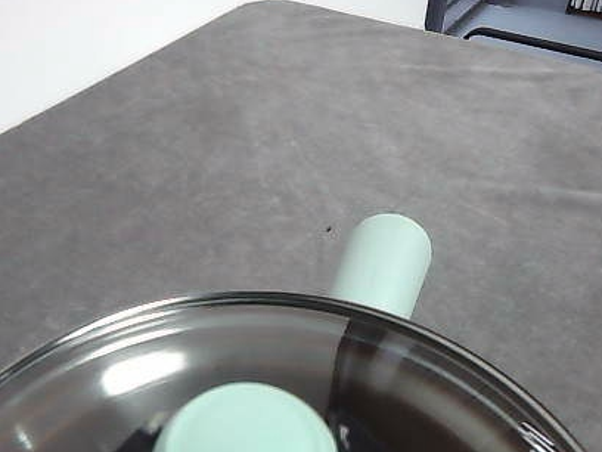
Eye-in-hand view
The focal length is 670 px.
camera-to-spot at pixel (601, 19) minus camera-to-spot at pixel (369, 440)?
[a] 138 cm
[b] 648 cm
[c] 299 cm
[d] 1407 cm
c

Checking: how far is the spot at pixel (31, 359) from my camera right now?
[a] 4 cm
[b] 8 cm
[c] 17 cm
c

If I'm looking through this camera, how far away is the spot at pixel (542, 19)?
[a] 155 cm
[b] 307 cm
b

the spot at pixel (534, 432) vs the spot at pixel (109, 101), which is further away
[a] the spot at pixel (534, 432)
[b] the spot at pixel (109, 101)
b

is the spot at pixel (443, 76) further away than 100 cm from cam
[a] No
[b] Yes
a

